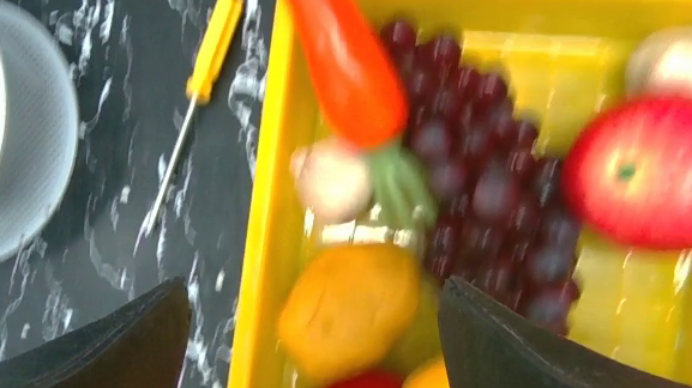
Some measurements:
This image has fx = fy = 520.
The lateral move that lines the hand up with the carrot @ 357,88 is 0.023 metres to the right.
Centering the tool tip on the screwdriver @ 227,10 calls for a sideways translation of 0.052 metres to the left.
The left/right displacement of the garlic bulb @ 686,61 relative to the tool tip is 0.177 metres to the right.
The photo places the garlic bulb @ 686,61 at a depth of 0.242 metres.
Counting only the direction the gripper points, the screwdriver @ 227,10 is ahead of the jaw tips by 0.228 metres.
